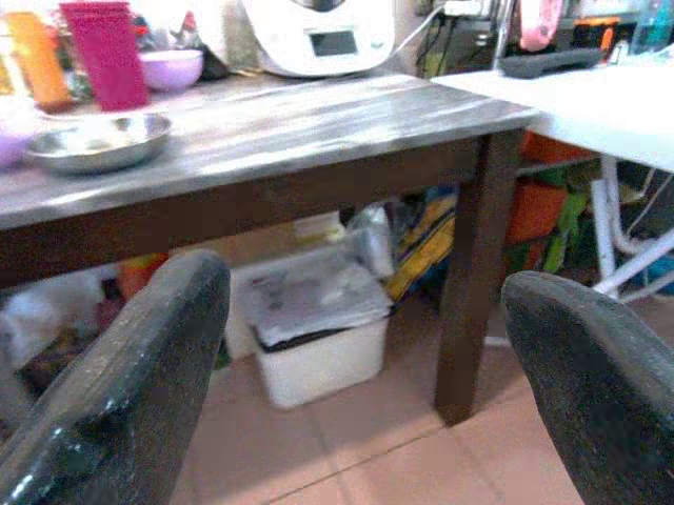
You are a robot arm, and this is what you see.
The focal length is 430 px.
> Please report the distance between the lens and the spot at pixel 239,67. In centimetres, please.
102.0 cm
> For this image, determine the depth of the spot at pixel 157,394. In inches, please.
2.5 in
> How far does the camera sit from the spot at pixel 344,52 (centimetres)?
84.2 cm
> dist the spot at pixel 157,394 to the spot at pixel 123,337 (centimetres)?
1.0 cm
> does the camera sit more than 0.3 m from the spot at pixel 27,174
Yep
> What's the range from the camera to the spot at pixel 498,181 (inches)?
25.6 in
